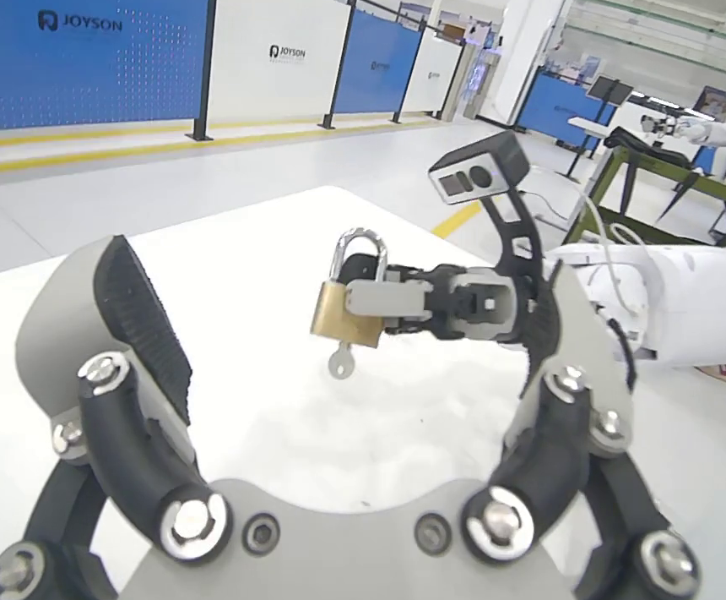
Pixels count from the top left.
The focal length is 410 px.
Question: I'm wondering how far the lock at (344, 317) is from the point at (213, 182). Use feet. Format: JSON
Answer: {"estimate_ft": 6.7}

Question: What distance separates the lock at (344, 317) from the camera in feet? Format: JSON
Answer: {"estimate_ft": 0.8}

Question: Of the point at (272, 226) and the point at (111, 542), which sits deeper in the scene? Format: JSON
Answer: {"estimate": "point at (272, 226)"}

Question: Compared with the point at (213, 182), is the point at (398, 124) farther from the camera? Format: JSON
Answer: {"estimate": true}

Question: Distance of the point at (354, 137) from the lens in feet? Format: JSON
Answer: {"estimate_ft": 11.4}

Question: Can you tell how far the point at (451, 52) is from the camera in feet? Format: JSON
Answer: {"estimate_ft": 15.2}

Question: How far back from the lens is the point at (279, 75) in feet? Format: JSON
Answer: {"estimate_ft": 9.2}

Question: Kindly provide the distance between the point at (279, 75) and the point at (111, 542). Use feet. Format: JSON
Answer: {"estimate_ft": 10.4}

